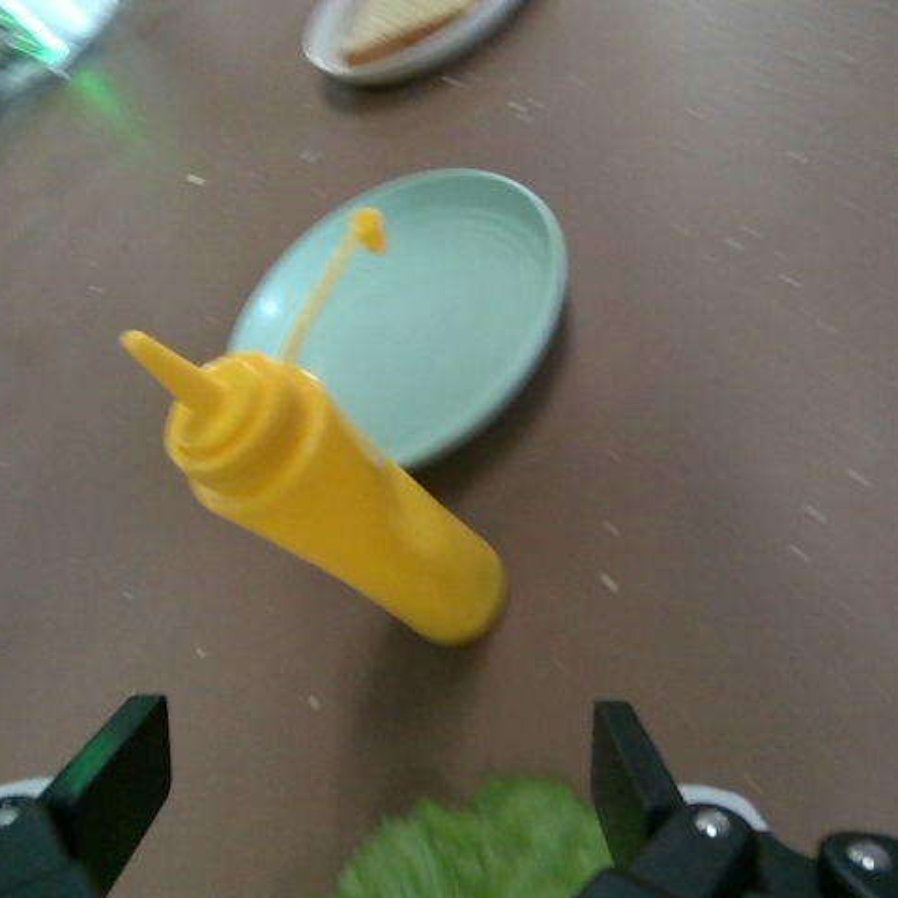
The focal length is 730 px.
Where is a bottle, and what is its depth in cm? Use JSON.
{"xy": [257, 434], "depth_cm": 18.5}
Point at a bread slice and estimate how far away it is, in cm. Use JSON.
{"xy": [375, 28], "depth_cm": 55.1}
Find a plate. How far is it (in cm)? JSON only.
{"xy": [433, 332], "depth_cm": 38.1}
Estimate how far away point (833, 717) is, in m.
0.23
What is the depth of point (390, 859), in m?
0.24
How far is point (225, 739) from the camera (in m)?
0.32
